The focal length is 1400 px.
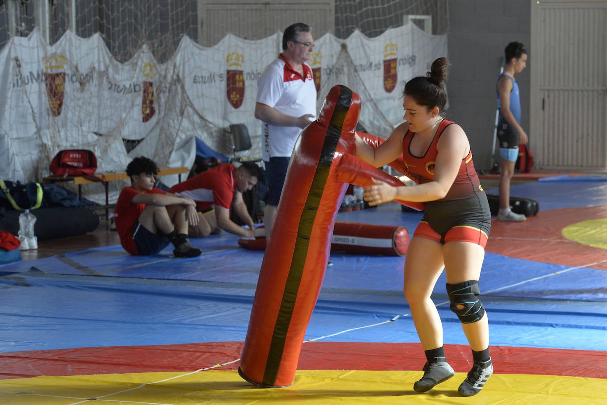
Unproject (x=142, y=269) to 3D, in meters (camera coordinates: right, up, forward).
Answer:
(-1.15, -0.47, 9.95)

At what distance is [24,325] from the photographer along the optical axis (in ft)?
23.2

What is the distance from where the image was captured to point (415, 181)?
17.5 ft

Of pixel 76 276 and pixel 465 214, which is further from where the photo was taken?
pixel 76 276

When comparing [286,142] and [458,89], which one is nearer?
[286,142]

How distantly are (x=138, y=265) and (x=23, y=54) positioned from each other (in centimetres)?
595

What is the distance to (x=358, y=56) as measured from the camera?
21.6 meters

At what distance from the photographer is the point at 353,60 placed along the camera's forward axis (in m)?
21.5

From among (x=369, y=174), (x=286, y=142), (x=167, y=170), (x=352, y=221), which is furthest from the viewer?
(x=167, y=170)

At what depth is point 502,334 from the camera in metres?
6.50

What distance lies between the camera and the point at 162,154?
18.6 meters

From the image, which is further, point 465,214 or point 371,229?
point 371,229

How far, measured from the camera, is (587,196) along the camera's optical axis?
54.5 feet

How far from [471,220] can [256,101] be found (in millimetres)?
4395

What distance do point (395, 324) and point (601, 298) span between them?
4.47 feet

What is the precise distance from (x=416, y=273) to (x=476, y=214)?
1.00ft

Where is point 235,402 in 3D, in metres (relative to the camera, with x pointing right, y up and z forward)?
(-0.23, -0.67, 4.70)

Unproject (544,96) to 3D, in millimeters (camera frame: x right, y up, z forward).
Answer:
(4201, 1841, 24344)

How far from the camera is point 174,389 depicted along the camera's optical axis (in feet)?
16.4

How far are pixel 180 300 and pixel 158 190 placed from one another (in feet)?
10.2

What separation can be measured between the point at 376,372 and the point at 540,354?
0.81m

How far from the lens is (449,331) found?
21.8 feet

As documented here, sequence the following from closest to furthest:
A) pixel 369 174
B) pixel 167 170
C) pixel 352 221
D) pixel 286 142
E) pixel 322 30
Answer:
pixel 369 174 → pixel 286 142 → pixel 352 221 → pixel 167 170 → pixel 322 30
